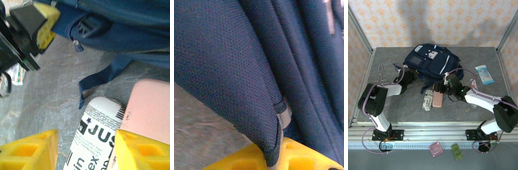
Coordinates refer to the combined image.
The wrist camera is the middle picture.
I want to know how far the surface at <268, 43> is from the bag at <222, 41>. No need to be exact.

Around 3 cm, point to point.

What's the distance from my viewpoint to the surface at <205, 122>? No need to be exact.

About 15 cm from the camera.

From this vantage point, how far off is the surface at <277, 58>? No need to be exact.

It's roughly 9 cm from the lens.

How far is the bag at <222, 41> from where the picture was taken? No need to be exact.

I'd estimate 6 cm.

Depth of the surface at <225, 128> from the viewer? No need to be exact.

Around 16 cm.

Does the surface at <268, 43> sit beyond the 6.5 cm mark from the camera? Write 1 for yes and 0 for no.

1

